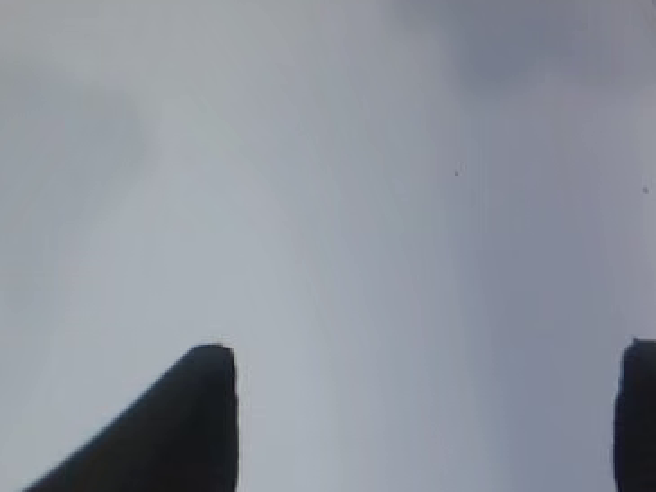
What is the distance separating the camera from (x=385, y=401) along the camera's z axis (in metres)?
0.31

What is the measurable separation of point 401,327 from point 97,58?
13.8 cm

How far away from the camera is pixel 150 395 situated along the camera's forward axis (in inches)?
4.16

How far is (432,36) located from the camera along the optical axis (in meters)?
0.30

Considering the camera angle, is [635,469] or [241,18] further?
[241,18]

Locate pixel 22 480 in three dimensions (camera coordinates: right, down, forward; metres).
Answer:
(-0.100, 0.076, 0.311)

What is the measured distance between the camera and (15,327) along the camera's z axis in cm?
30.9

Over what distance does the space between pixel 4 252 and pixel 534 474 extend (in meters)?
0.20

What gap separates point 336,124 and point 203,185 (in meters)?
0.05

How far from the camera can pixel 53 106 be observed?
306 mm

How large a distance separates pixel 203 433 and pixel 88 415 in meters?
0.22

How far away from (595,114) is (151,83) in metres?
0.15

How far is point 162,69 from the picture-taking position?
304mm

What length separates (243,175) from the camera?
1.003 feet

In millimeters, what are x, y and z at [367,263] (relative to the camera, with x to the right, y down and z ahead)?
(14, 6, 307)

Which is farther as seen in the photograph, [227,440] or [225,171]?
[225,171]

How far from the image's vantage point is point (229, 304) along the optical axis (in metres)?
0.31

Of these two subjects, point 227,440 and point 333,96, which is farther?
point 333,96

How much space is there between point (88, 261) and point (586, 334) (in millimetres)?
172

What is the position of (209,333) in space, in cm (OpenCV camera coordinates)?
(-4.0, 2.9, 30.8)

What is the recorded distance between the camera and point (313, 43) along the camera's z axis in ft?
0.99
